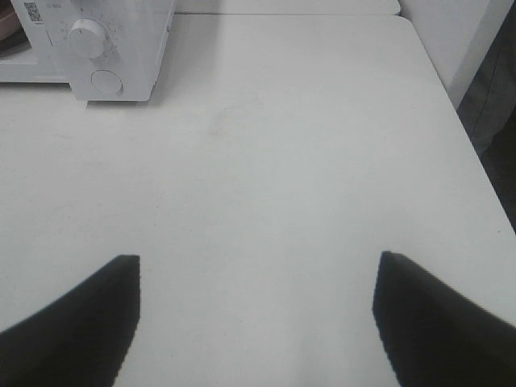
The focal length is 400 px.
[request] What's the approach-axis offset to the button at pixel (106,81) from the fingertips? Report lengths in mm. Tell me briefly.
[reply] About 398 millimeters.
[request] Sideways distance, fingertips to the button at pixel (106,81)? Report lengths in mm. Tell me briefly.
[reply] Probably 173 millimeters to the left.
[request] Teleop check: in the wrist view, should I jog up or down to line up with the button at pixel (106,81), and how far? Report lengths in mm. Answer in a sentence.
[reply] It's 7 millimeters up.
